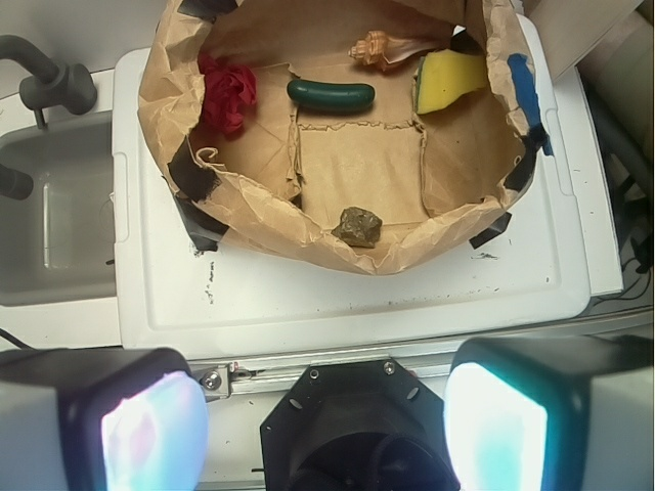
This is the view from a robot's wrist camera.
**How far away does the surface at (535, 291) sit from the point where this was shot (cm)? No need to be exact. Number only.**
28

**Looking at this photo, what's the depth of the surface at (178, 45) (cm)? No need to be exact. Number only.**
20

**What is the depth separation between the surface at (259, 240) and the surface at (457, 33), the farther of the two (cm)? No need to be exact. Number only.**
10

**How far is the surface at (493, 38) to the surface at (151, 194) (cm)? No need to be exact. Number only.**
28

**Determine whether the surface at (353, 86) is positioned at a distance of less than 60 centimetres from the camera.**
Yep.

